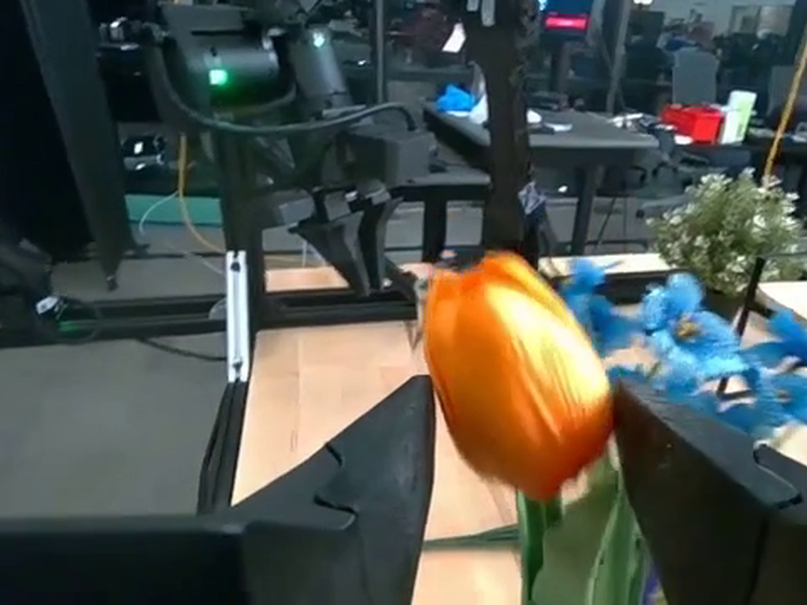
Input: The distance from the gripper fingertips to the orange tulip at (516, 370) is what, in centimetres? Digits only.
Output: 1.2
